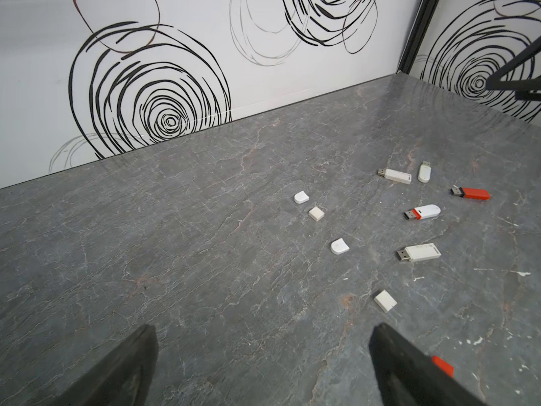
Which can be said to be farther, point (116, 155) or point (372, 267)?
point (116, 155)

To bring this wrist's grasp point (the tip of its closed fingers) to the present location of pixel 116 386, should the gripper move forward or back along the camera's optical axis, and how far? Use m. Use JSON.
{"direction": "back", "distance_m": 0.027}

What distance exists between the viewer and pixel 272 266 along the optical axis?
299mm

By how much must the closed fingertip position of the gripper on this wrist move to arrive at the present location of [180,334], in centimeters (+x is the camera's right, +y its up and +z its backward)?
(-9.6, -8.3, -15.0)

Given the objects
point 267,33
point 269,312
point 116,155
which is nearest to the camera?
point 269,312

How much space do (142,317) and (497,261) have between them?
1.487ft

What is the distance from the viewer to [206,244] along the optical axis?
0.318 m

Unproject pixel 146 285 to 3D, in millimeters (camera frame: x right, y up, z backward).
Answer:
(-156, -97, -279)

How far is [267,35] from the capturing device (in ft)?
1.706

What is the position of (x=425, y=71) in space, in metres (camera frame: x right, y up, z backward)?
(0.492, 0.390, -0.742)

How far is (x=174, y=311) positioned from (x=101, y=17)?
0.448 m

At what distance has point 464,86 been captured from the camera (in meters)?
0.671

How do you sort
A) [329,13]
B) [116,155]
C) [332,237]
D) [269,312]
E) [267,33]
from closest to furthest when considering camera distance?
1. [269,312]
2. [332,237]
3. [116,155]
4. [267,33]
5. [329,13]

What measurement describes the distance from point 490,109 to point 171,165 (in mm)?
762

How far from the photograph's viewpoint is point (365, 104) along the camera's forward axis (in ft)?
1.964

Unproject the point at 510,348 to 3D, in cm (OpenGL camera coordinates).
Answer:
(25.0, -14.2, -24.4)

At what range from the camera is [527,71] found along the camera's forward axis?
1.838 feet

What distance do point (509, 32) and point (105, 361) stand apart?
2.967 ft

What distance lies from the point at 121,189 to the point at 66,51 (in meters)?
0.226

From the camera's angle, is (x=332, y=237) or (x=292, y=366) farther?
(x=332, y=237)

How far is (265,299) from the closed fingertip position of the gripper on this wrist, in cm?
18.5

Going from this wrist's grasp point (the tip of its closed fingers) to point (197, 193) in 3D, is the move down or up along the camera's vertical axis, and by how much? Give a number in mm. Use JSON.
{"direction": "up", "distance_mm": 66}

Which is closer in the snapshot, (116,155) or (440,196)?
(440,196)

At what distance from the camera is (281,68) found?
1.900ft

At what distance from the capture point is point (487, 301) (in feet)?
0.903

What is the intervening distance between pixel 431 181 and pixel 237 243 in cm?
35.4

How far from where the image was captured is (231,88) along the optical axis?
0.543 metres
